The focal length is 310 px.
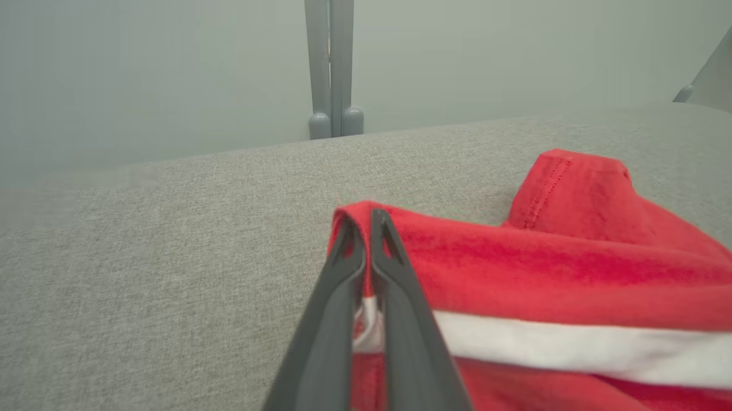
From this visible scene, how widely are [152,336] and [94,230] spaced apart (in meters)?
0.092

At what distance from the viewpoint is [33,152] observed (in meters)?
0.440

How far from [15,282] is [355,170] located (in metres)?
0.211

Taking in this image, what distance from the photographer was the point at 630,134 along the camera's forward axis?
1.050 feet

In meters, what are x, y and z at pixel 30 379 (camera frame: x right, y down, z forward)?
(-0.141, 0.073, 0.117)

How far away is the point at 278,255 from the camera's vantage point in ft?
0.564

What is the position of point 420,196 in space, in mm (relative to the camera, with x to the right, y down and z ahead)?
(38, -6, 217)

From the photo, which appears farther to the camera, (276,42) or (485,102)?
(485,102)

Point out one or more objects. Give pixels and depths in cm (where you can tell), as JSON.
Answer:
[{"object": "garment", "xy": [523, 270]}, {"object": "grey post", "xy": [337, 61], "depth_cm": 50.6}]

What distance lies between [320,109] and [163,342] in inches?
18.89

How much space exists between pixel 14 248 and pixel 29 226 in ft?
0.065

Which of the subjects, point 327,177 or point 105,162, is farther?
point 105,162

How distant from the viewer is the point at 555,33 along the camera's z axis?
0.594 meters

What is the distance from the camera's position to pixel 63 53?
1.235ft

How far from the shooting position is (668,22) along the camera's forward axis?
66.2 centimetres

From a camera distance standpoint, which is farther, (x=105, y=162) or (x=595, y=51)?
(x=595, y=51)

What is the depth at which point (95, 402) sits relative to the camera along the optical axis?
0.115m

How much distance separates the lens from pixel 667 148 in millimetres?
298
